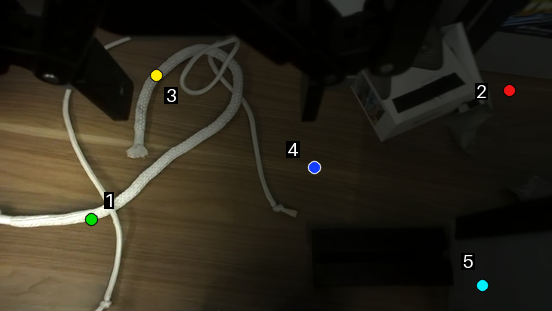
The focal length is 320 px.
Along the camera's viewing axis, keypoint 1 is 38.7 cm out.
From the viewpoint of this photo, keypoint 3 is 43.6 cm away.
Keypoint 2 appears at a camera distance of 43.8 cm.
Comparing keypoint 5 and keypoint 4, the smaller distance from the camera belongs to keypoint 5.
